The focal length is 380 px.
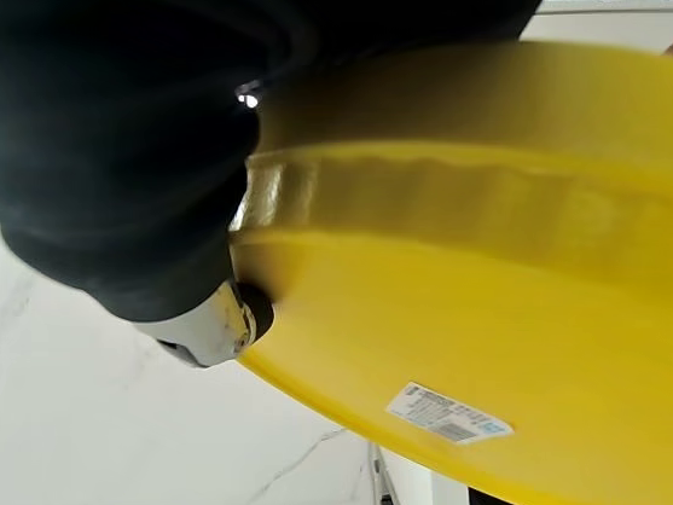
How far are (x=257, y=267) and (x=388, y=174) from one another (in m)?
0.055

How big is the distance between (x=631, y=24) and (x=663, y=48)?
53 millimetres

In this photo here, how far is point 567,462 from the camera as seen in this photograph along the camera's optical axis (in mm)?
148

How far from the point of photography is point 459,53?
0.065 m

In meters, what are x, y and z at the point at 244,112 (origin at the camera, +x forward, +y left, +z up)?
(0.062, 0.015, 0.023)

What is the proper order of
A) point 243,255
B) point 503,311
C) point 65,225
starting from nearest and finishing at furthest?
point 65,225 < point 503,311 < point 243,255

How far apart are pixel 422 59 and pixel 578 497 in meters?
0.201

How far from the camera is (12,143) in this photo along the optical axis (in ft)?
0.138

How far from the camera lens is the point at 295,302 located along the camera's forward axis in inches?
4.64

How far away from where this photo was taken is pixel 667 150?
5.1 cm

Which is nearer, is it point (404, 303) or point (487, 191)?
point (487, 191)

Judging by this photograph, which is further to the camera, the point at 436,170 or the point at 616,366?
the point at 616,366

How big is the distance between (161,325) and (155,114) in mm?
48

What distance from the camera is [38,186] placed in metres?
0.046

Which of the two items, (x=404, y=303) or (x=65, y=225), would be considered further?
(x=404, y=303)

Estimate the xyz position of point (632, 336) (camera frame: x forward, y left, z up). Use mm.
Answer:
(70, -53, -15)

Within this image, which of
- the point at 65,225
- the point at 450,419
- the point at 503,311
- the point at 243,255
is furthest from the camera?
the point at 450,419

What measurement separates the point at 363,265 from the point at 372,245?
18mm

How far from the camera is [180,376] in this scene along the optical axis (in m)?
0.893

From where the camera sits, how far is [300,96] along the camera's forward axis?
79 millimetres

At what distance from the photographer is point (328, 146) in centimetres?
7.1

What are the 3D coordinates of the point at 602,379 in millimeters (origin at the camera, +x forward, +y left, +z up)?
(92, -63, -30)

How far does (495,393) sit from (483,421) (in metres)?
0.029
